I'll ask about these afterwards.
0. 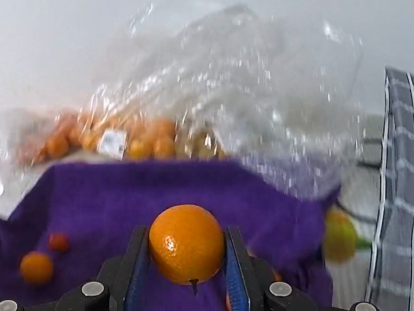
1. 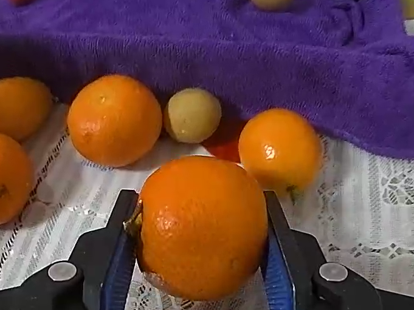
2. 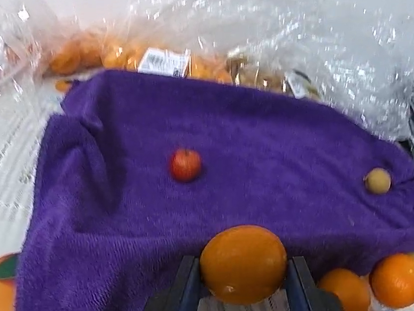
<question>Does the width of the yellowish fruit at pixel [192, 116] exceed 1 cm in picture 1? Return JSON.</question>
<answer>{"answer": true}</answer>
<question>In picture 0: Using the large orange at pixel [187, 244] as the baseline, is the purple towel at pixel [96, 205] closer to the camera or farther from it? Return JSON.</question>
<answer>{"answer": "farther"}</answer>
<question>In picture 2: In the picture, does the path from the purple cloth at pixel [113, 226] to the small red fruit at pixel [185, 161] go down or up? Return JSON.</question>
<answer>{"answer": "up"}</answer>
